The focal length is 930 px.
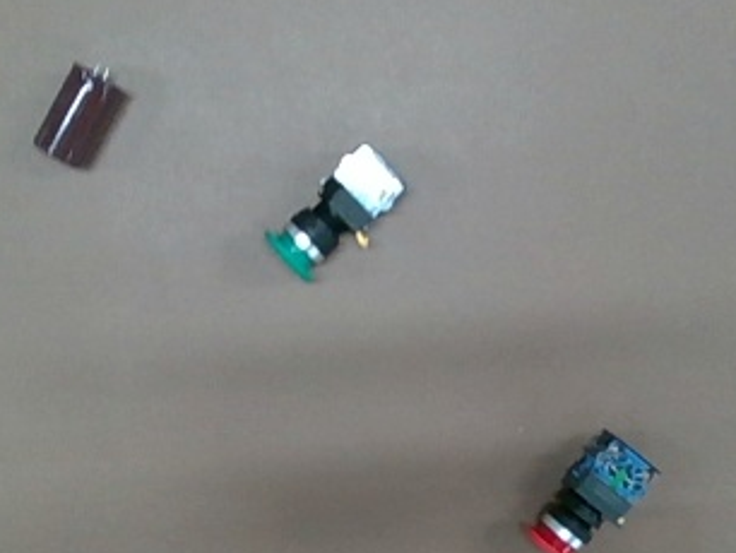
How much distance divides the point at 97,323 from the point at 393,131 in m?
0.205

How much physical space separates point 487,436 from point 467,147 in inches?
6.64

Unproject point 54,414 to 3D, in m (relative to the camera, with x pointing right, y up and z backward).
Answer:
(-0.187, -0.083, -0.546)

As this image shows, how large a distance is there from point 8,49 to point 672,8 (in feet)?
1.221

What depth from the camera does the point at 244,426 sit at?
1.797ft

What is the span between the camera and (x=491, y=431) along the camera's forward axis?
550mm

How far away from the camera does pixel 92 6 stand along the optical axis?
0.526 metres

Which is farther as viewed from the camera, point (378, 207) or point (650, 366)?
point (650, 366)

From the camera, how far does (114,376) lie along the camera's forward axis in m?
0.544

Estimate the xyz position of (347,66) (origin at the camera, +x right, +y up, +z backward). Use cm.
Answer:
(-1.2, 11.7, -53.1)

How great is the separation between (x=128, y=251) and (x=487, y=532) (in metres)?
0.270

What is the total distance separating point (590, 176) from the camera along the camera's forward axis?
0.538 metres

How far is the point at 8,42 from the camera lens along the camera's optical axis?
0.527 meters

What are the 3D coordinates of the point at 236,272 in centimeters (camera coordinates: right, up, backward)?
(-7.6, 0.2, -54.0)

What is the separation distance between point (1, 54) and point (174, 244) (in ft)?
0.471

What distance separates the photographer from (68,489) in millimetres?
550

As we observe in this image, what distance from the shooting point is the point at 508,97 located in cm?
53.3

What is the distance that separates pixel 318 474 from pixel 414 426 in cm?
6.4

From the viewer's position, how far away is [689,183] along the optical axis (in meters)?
0.539
